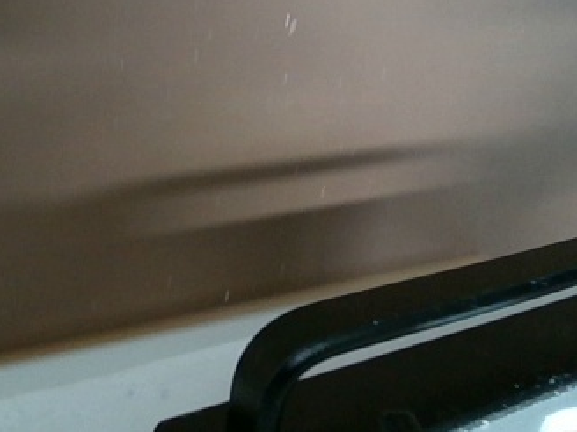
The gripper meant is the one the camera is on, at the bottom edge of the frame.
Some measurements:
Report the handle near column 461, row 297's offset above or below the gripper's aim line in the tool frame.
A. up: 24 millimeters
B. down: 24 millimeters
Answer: A
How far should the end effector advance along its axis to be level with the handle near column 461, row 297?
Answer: 25 millimeters
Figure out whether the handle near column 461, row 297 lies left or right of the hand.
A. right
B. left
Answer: A
